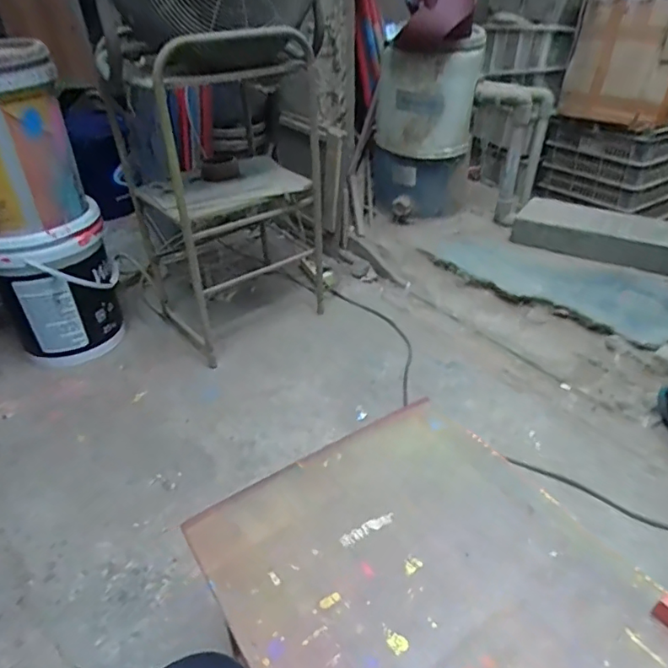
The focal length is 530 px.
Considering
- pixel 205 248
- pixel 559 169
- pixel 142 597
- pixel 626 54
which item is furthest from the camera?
pixel 559 169

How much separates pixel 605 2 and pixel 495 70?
49.6 cm

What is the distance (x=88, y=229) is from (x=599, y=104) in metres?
1.669

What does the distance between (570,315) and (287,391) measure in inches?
31.21

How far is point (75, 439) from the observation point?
1.120 m

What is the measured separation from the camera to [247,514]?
640 mm

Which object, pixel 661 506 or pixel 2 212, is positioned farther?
pixel 2 212

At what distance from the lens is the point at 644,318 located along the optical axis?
4.584ft

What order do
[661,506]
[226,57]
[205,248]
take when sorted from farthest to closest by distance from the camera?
[205,248], [226,57], [661,506]

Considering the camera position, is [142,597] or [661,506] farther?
[661,506]

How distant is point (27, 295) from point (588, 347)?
1350 millimetres

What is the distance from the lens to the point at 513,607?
1.812ft

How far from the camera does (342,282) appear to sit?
1.651 m

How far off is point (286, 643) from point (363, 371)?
33.68 inches

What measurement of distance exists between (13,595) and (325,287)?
3.325 ft

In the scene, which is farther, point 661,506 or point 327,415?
point 327,415

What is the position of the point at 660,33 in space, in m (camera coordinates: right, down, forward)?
(1.014, -0.933, 1.654)

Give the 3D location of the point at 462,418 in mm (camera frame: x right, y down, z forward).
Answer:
(289, 190, 1197)

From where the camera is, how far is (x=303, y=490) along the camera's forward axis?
67.5 cm

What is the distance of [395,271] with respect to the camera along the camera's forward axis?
1716mm

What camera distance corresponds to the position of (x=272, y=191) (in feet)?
4.321

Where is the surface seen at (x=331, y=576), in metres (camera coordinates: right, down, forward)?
(-0.002, 0.266, 0.585)

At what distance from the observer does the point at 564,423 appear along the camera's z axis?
117.5 cm
